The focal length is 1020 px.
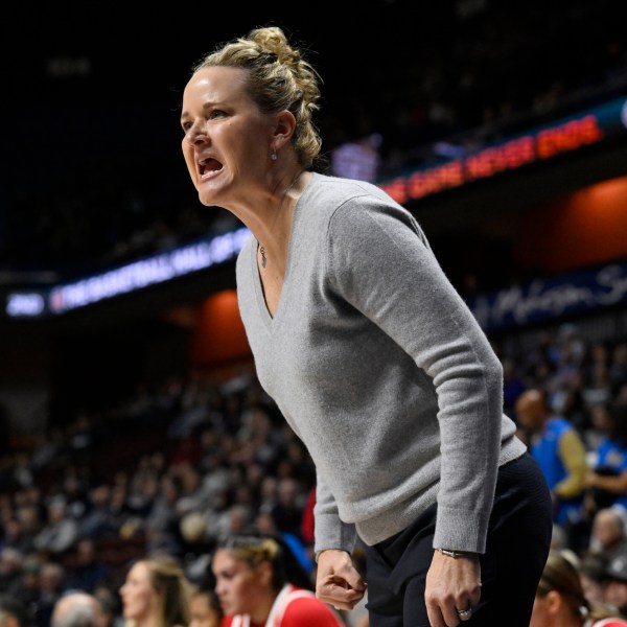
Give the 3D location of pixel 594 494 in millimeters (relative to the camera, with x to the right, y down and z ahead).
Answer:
(1527, 987, 5539)

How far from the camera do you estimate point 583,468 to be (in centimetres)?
550

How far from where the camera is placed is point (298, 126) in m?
1.69

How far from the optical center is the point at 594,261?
565 inches

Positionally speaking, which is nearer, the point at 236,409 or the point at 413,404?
the point at 413,404

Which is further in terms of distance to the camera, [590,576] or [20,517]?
[20,517]

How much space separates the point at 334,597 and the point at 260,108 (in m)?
0.82

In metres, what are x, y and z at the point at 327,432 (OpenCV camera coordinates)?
(0.02, 0.18, 1.54)

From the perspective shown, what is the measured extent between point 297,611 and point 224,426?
34.5ft

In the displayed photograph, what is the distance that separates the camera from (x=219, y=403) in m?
14.0

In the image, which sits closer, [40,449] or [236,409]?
[236,409]

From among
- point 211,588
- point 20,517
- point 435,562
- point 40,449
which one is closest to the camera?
point 435,562

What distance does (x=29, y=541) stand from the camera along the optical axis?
11.9 metres

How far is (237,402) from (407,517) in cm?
1207

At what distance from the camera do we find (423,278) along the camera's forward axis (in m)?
1.45

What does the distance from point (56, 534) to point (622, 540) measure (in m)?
8.46

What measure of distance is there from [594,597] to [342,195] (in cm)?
283

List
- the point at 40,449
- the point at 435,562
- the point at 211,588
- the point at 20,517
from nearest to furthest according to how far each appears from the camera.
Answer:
the point at 435,562 → the point at 211,588 → the point at 20,517 → the point at 40,449

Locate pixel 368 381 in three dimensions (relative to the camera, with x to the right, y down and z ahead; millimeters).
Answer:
(82, 102, 1521)

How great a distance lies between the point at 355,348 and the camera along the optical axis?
1.52 m

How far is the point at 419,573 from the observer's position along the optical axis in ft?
4.85

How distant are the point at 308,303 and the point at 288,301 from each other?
0.06 m

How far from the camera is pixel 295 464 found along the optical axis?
9539 millimetres
